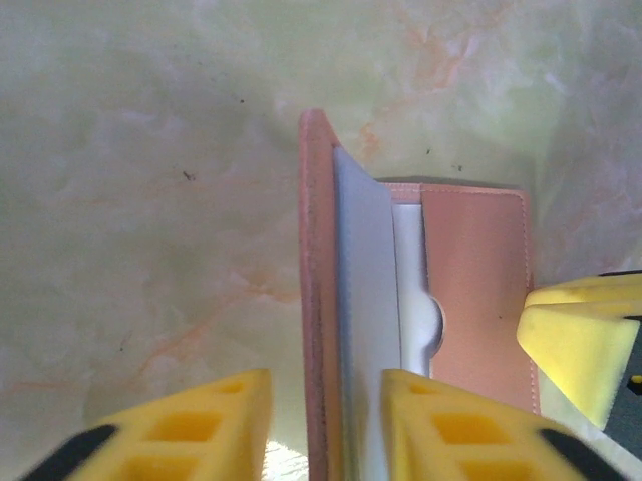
What's the 3D distance the spot at <288, 254> to the spot at <450, 90>? I need it in centimetres. Digits only.
9.7
What is the distance between the camera and the spot at <633, 300>? I need it in centimetres. Digits only.
13.1
Who's farther from the camera here, the spot at <310, 255> or the spot at <210, 71>?
spot at <210, 71>
Along the viewing direction, how far away is the spot at <639, 223>? I need it in centimetres. Digits only.
20.8
Find the distance between the spot at <288, 254> and the camera. I need it in centimetres. Digits only.
13.1
